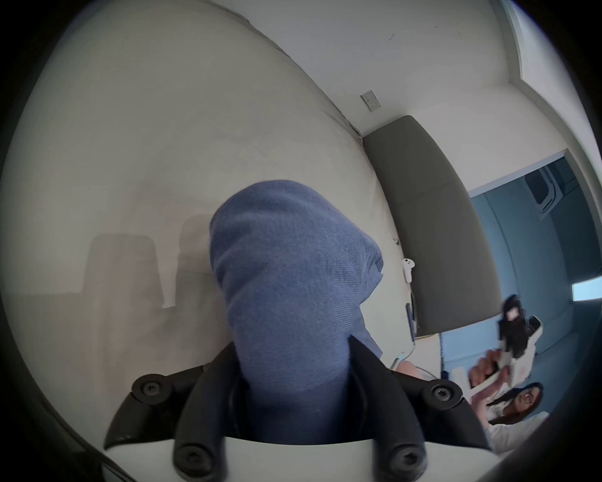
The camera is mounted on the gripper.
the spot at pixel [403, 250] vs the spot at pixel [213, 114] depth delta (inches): 28.5
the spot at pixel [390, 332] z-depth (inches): 14.6
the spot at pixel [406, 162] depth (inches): 38.3
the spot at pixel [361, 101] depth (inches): 39.9
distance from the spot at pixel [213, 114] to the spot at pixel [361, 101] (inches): 53.8
